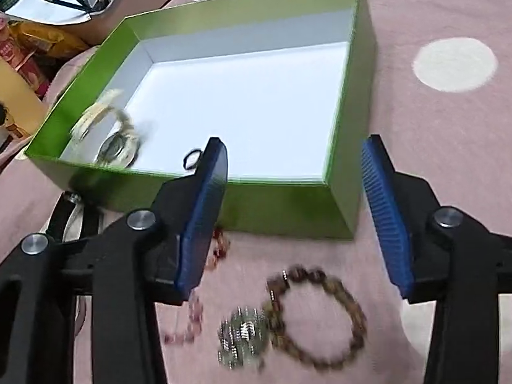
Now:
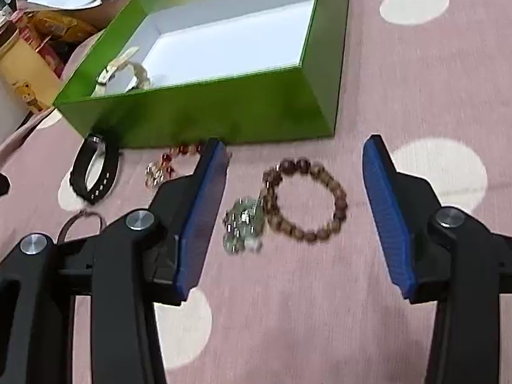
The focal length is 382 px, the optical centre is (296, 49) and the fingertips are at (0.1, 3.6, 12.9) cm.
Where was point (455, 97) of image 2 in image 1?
[502, 198]
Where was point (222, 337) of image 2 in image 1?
out of view
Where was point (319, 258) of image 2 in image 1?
out of view
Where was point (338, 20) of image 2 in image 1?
[367, 84]
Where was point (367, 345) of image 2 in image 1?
out of view
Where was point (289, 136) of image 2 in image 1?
[299, 231]
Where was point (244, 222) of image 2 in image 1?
[243, 339]
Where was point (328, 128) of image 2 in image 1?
[348, 231]
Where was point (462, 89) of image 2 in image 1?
[511, 189]
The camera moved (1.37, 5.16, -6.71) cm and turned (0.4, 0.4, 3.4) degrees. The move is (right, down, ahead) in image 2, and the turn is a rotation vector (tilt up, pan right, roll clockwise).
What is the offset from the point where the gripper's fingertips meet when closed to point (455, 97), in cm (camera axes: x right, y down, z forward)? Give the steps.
In image 1: (502, 198)
Lens distortion: too large to triangulate
Estimated depth ≈ 26.5 cm
Right of the camera ≈ 11.8 cm
Down from the camera ≈ 3.5 cm
From the fingertips = (right, down, depth) - fingertips = (11.8, 3.5, 26.5) - (0.1, 3.6, 12.9) = (11.7, -0.1, 13.6) cm
If I closed now, would that point be between the fingertips? no
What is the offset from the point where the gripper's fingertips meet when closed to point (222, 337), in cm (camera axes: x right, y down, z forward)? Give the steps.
In image 1: out of view, so can't triangulate
Estimated depth ≈ 17.8 cm
Right of the camera ≈ -4.5 cm
Down from the camera ≈ 17.3 cm
From the fingertips = (right, down, depth) - fingertips = (-4.5, 17.3, 17.8) - (0.1, 3.6, 12.9) = (-4.6, 13.7, 4.9) cm
If I closed now, would that point be between the fingertips? no
